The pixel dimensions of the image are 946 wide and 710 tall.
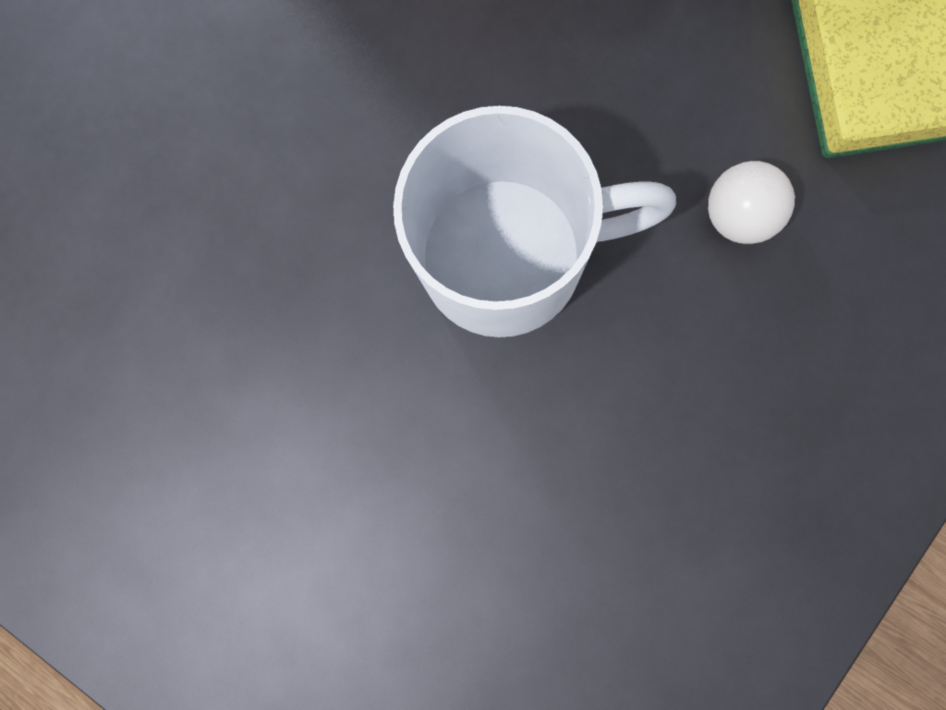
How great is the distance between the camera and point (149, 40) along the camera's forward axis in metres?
0.385

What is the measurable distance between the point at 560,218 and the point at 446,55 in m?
0.106

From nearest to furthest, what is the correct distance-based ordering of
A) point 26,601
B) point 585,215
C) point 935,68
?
point 585,215, point 935,68, point 26,601

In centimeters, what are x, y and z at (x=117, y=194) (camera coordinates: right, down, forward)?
(-18.6, -8.4, 37.7)

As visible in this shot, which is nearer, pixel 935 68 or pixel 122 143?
pixel 935 68

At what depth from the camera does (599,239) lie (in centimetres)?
33.9

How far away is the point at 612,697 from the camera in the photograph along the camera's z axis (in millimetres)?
338

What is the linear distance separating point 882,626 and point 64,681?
116.6 centimetres

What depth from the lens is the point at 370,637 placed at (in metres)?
0.346

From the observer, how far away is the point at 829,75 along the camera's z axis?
1.116ft

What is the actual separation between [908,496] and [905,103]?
0.184m

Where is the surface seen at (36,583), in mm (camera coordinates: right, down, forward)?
(-217, 114, 358)

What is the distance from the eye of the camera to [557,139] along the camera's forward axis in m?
0.288

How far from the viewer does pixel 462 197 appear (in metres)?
0.362

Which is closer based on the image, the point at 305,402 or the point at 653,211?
the point at 653,211

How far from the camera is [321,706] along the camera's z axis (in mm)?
344

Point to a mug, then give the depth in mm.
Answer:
(509, 217), 360 mm

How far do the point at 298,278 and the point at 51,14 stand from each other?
0.666ft
